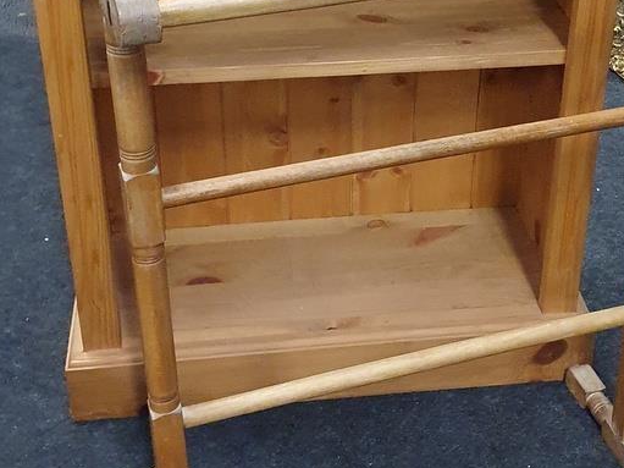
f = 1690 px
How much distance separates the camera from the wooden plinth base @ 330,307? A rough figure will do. 2.3 m
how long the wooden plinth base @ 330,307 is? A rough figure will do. 0.7 m
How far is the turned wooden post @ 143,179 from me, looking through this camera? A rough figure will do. 1.8 m
